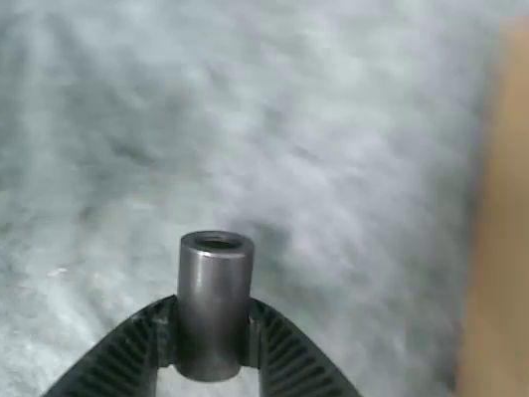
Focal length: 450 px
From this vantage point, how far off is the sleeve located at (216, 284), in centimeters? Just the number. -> 11.3
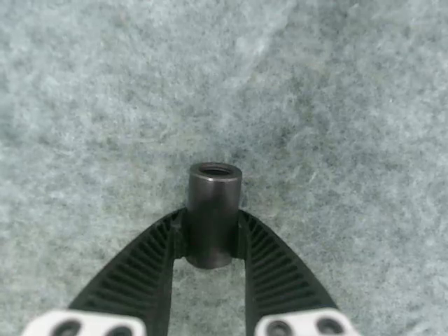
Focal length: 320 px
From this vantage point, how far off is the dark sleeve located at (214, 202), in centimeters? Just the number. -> 11.4
